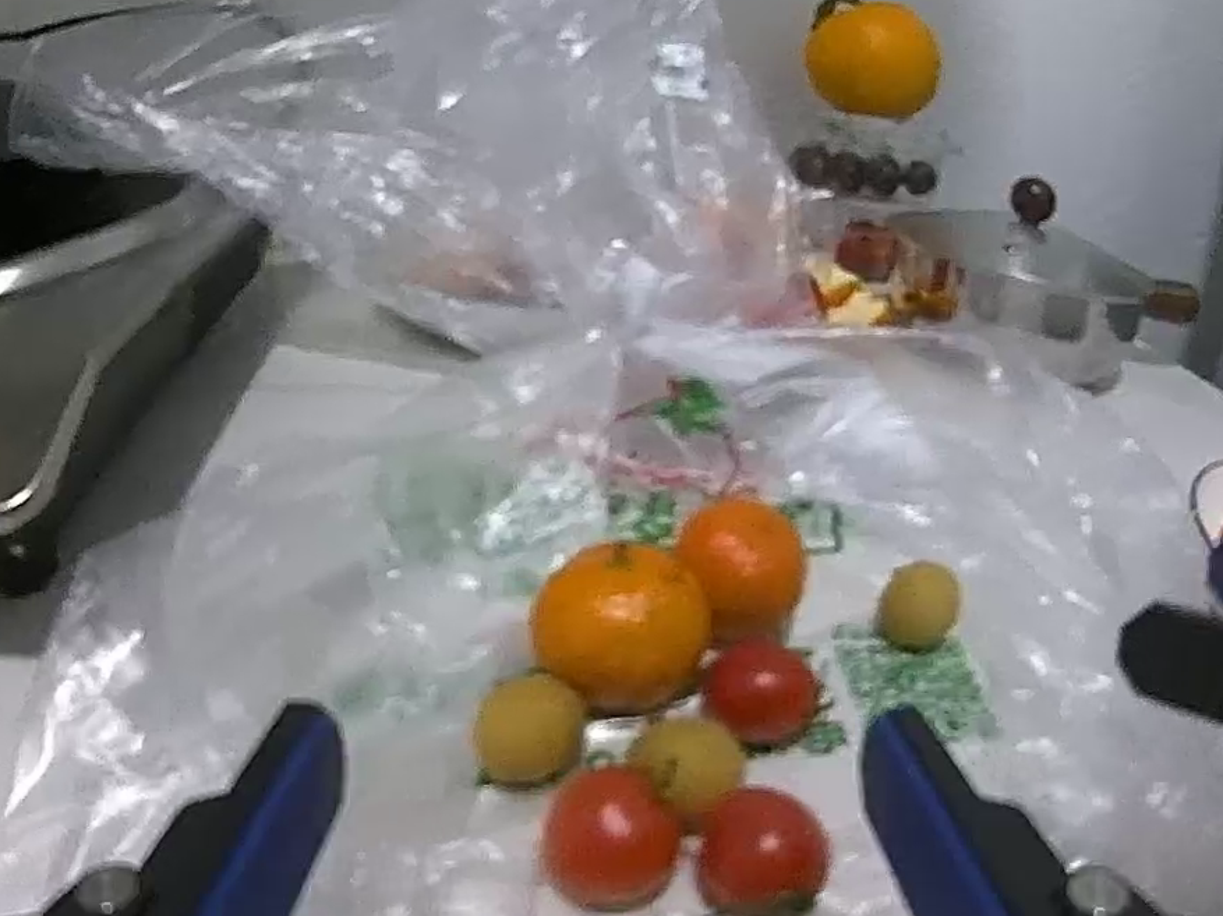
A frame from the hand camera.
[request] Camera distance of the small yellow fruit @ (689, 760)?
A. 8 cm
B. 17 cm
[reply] B
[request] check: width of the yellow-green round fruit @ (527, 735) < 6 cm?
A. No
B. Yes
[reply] B
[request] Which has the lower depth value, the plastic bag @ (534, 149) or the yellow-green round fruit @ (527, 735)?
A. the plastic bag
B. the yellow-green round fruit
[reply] B
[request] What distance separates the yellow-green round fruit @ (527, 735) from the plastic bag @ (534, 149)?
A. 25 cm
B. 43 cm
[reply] A
